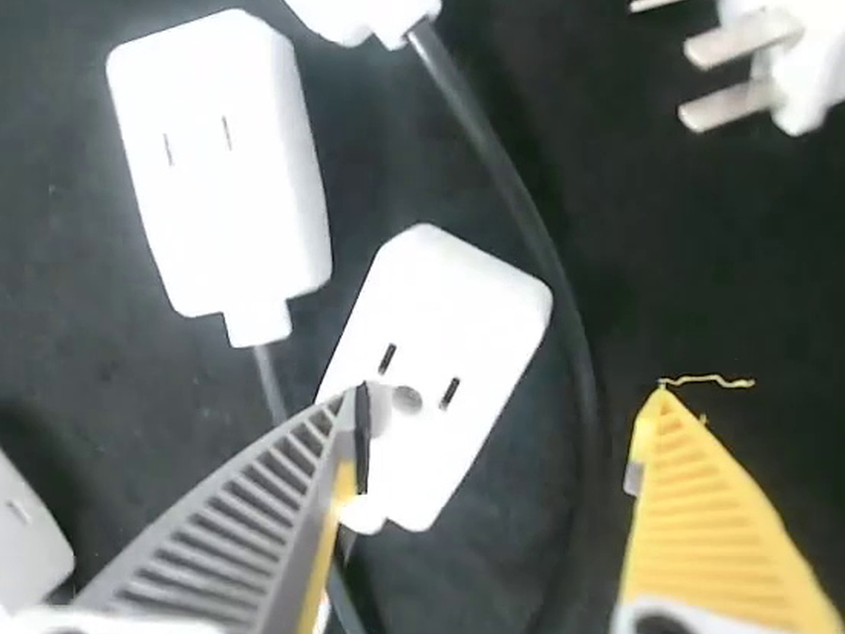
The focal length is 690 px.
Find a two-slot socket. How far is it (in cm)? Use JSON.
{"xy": [219, 156], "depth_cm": 13.1}
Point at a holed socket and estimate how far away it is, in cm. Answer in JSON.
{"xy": [441, 359], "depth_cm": 12.8}
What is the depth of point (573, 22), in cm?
13.8
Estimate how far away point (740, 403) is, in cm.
13.8
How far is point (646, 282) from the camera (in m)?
0.140
